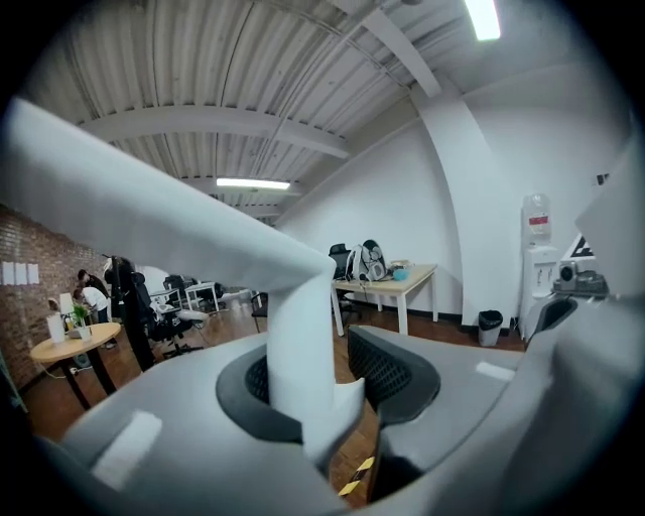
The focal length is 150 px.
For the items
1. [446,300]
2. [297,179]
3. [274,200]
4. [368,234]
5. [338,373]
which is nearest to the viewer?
[338,373]

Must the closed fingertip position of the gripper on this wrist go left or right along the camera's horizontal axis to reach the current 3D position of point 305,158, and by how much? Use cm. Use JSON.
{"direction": "left", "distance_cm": 35.2}

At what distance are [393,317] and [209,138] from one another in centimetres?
382.1

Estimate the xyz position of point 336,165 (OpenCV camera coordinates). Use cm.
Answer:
(25.1, -167.7, 267.1)

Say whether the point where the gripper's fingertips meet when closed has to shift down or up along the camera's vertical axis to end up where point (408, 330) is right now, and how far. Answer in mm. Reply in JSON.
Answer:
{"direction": "down", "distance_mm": 905}

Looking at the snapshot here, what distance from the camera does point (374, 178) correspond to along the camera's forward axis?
7.132 ft

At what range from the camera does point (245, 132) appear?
1.442 m

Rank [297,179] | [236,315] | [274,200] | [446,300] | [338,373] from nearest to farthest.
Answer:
[338,373], [446,300], [236,315], [297,179], [274,200]

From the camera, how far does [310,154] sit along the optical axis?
265.2 cm

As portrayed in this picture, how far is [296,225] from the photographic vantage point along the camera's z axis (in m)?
4.301

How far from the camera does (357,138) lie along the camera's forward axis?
7.088ft

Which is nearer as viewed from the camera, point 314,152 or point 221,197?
point 314,152

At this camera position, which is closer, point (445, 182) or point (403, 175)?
point (445, 182)

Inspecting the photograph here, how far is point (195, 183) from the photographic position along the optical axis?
2343mm

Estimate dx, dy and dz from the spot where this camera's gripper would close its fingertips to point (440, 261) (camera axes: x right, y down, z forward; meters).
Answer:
(1.460, 0.049, 1.508)

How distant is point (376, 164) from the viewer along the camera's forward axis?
2.087 metres

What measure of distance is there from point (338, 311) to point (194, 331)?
286.8cm

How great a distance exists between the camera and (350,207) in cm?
267.2

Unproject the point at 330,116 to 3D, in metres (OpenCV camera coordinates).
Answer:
(0.103, -1.984, 1.760)

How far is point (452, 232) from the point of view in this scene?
1.471 meters

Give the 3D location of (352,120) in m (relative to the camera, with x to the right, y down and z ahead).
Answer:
(0.448, -2.041, 1.873)

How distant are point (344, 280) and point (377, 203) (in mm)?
1329

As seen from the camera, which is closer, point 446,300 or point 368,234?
point 446,300

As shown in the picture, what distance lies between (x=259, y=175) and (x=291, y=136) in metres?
1.670

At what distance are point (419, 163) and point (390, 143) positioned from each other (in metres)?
0.561

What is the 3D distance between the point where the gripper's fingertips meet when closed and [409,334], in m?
1.985

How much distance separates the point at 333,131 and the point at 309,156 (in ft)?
2.516
